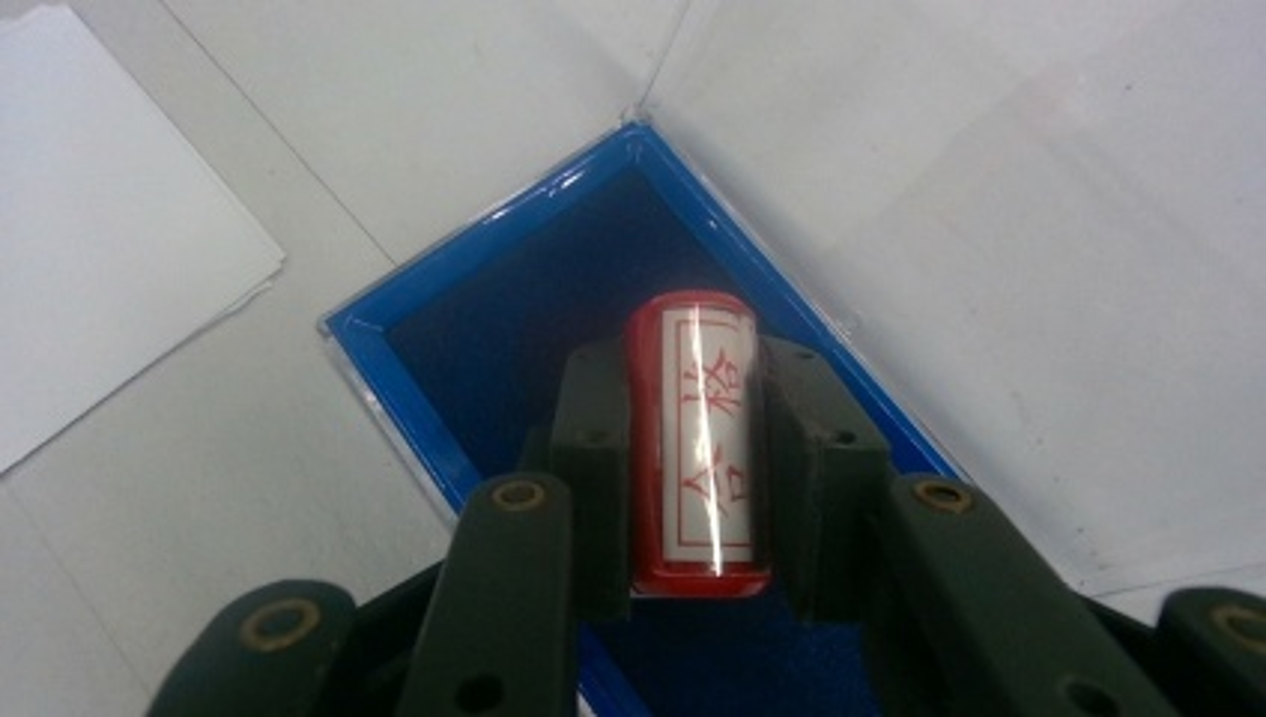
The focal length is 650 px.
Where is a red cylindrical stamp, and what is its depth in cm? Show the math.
Pixel: (691, 348)
Edges: (690, 293), (702, 594)
Size in pixels = sqrt((702 - 690)**2 + (594 - 293)**2) = 301 px
Physical size ~ 4.1 cm
Distance = focal length * physical size / size in pixels = 650 * 4.1 / 301 = 8.9 cm
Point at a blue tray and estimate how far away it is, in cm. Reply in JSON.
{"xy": [464, 330], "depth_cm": 13.3}
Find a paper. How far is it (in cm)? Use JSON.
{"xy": [138, 252], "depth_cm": 15.1}
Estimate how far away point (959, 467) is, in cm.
14.5
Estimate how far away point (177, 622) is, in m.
0.130
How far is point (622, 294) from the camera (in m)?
0.138
